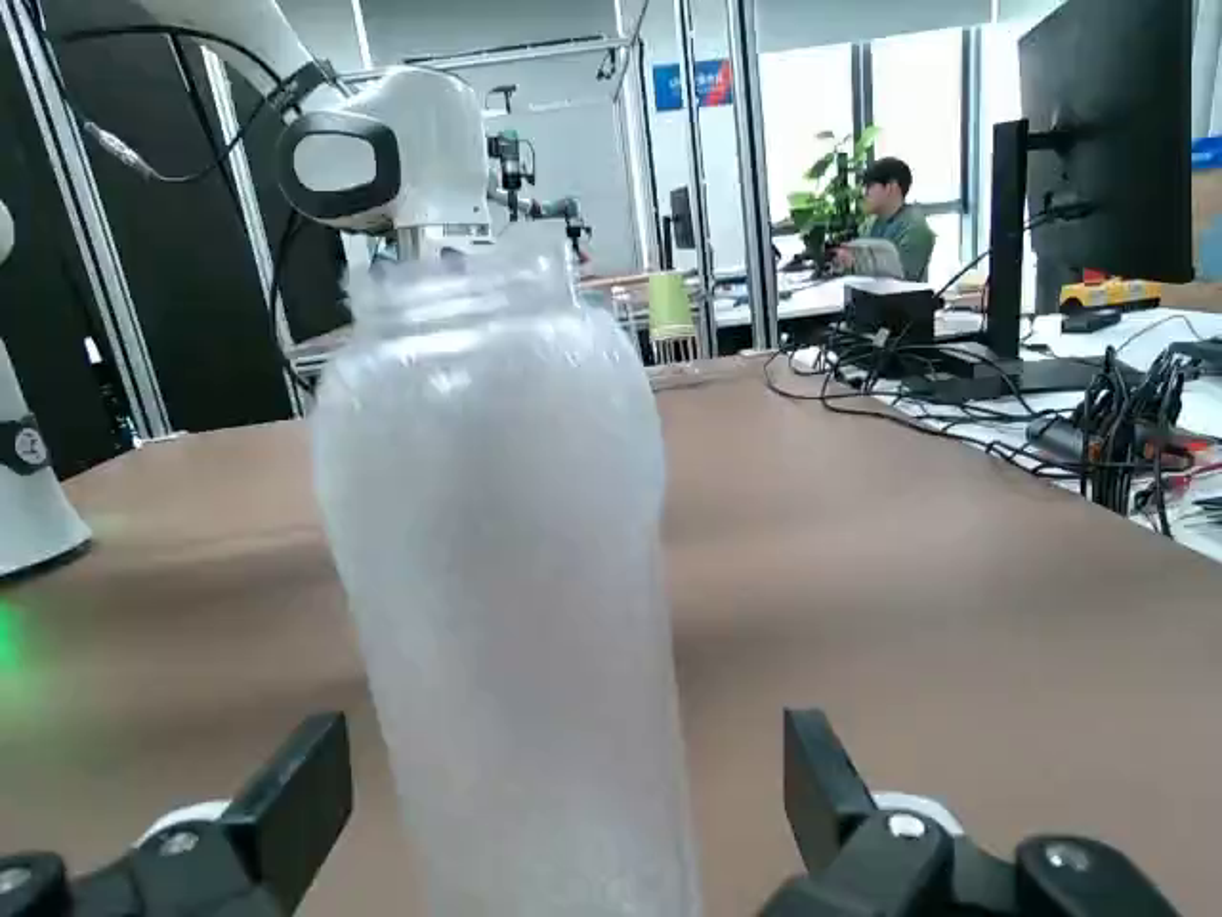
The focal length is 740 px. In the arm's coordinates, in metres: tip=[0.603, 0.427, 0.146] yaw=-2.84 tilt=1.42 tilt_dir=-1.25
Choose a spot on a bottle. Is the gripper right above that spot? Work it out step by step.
Bottle: at (506, 574)
Spot straight below the gripper: below the picture
Offset right in the picture ≈ -0.011 m
Offset up in the picture ≈ 0.013 m
Picture right, in the arm's axes = (cos(yaw), sin(yaw)) = (cos(-2.84), sin(-2.84)) = (-0.955, -0.297)
Picture up, in the arm's axes = (-sin(yaw), cos(yaw)) = (0.297, -0.955)
Move = offset right · picture right + offset up · picture up = -0.011 · (-0.955, -0.297) + 0.013 · (0.297, -0.955) = (0.014, -0.009) m
Goal = tip + move = (0.603, 0.427) + (0.014, -0.009) = (0.617, 0.418) m
Distance to move = √(0.014² + (-0.009)²) = 0.017 m
Lined up (within 0.02 m)? 0.017 < 0.02, so yes
